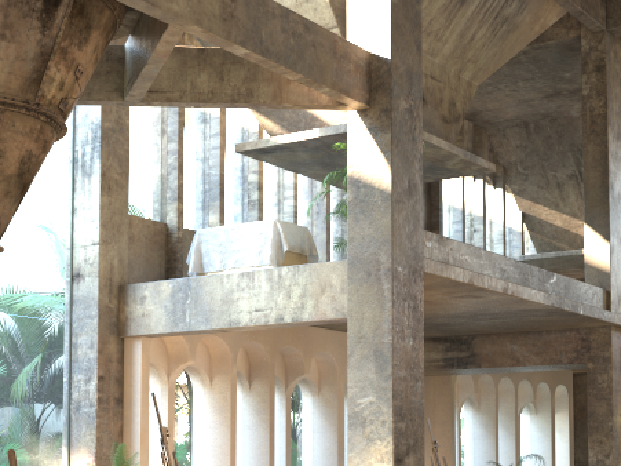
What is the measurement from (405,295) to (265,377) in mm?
5401

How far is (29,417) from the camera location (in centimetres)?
5619

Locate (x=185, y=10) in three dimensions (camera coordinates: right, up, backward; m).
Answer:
(-1.17, 2.05, -11.61)

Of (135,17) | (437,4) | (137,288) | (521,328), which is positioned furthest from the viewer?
(521,328)

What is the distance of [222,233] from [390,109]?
11.7 feet

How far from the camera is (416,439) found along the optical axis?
1378 centimetres

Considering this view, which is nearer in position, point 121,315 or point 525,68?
point 121,315

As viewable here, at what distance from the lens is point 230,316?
1545cm

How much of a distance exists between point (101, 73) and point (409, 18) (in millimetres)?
3664

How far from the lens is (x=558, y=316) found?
60.7 feet

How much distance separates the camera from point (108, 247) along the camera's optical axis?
1655 centimetres

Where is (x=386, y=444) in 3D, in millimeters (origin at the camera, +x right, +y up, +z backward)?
(850, -2366, -13399)

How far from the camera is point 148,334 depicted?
16.2 m

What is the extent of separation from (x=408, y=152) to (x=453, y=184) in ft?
36.9

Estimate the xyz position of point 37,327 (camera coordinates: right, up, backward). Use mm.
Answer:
(-12758, -4427, -56599)

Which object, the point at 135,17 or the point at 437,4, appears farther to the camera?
the point at 437,4

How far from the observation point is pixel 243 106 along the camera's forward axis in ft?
46.6

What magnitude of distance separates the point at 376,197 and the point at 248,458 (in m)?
6.35

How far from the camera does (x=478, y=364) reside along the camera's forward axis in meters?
21.0

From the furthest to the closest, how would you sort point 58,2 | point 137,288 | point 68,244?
point 68,244 → point 137,288 → point 58,2

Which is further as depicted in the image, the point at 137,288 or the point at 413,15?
the point at 137,288

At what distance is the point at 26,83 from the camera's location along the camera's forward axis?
1138cm

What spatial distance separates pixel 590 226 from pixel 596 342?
6.37 feet
